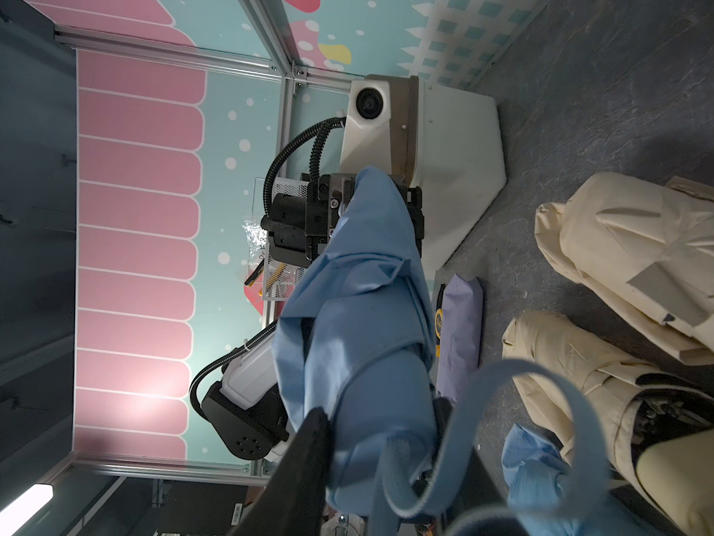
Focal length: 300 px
The approach-axis offset between the TCP and the blue fabric @ (388, 269) is 39 mm.
For the TCP to aim directly at the blue fabric @ (388, 269), the required in-plane correction is 5 mm right and 33 mm up.
